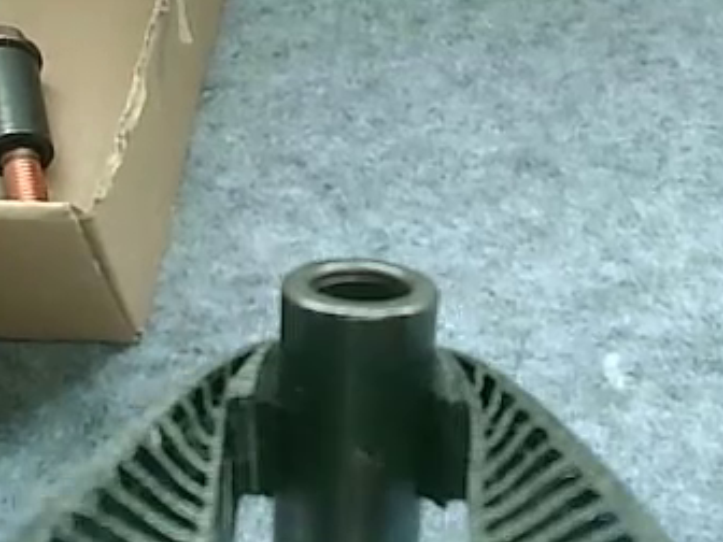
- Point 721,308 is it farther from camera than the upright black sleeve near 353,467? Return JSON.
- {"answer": true}
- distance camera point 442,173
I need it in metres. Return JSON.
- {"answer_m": 0.258}
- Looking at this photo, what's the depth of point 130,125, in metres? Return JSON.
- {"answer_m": 0.210}
